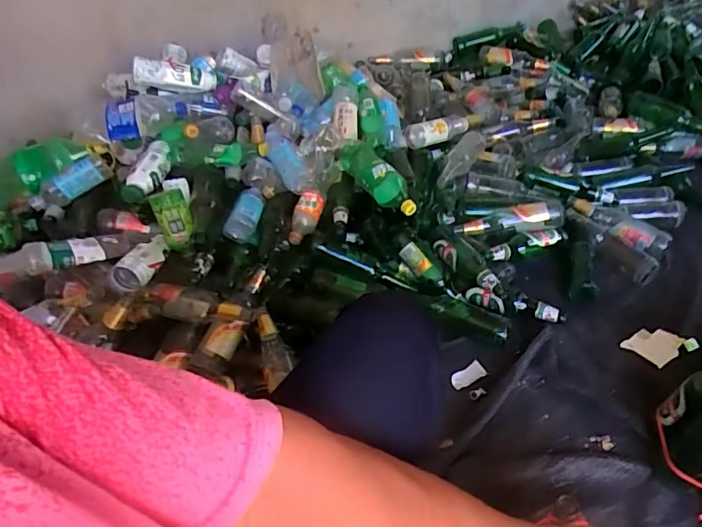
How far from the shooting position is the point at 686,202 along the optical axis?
1.236m

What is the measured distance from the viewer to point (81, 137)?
121.0 centimetres

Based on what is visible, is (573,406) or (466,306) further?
(466,306)

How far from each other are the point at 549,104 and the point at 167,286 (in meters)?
1.169

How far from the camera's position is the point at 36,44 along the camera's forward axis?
1.224m

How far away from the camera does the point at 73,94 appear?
1327mm

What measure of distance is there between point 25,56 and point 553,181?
1310 mm

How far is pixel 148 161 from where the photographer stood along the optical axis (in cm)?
115.1

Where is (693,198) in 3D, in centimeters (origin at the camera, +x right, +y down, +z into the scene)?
(92.1, -17.3, 123.5)

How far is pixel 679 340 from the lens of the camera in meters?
0.954

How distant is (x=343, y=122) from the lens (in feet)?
4.055

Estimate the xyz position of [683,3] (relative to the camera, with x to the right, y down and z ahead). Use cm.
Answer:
(122.5, -95.8, 166.1)

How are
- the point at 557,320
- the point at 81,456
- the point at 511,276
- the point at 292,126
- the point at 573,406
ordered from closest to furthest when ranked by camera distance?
the point at 81,456
the point at 573,406
the point at 557,320
the point at 511,276
the point at 292,126

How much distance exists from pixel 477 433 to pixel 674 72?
52.18 inches

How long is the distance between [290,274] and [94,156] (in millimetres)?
512

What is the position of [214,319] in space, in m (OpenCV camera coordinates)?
(-0.262, 0.107, 1.027)

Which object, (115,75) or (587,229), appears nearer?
(587,229)

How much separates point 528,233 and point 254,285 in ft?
2.107

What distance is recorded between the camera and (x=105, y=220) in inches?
45.47

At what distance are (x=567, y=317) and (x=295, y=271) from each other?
2.002 ft

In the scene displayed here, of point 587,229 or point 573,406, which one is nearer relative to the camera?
point 573,406

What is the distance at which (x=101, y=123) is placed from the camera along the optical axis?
1.174 m

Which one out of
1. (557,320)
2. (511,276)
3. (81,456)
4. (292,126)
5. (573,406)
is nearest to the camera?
(81,456)
